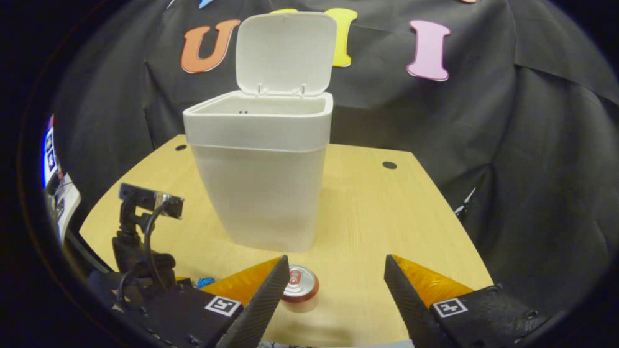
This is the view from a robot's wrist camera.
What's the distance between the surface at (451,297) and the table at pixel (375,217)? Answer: The estimated distance from the table at pixel (375,217) to the surface at (451,297) is 396 millimetres.
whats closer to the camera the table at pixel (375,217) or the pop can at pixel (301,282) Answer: Out of the table at pixel (375,217) and the pop can at pixel (301,282), closest to the camera is the pop can.
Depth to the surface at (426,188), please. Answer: In this image, the depth of the surface at (426,188) is roughly 543 millimetres.
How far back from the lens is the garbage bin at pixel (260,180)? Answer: The camera is separated from the garbage bin at pixel (260,180) by 249 millimetres.
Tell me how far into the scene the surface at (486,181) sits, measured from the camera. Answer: Judging by eye, the surface at (486,181) is 629 millimetres from the camera.
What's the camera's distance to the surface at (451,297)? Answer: The surface at (451,297) is at a depth of 61 millimetres.
